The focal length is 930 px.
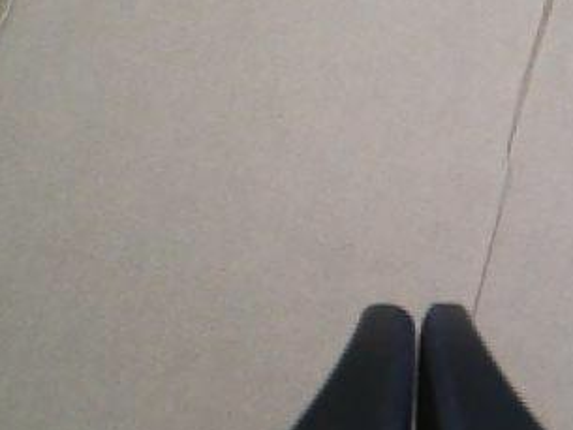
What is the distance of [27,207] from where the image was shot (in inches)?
13.22

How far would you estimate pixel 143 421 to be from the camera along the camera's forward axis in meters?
0.32

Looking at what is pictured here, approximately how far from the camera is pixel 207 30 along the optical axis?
13.42 inches

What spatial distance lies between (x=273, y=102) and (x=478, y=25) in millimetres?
80

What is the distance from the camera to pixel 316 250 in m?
0.32

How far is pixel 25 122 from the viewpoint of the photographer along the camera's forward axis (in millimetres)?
341

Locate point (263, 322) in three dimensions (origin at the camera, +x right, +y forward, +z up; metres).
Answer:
(-0.007, 0.322, -0.036)

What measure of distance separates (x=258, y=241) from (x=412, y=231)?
5.3 centimetres

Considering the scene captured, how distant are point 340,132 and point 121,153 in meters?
0.08

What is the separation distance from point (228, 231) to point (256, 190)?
1.7 centimetres

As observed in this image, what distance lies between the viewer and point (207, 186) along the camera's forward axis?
1.086 feet

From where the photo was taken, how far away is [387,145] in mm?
328

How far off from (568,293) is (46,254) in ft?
0.59

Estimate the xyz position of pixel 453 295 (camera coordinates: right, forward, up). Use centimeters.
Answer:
(5.7, 31.7, -2.8)

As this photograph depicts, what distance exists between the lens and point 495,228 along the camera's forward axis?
319 millimetres

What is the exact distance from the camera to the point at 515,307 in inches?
12.36

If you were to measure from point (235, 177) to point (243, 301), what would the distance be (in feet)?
0.14

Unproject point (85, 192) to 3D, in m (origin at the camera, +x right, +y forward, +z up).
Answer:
(-0.069, 0.335, 0.008)
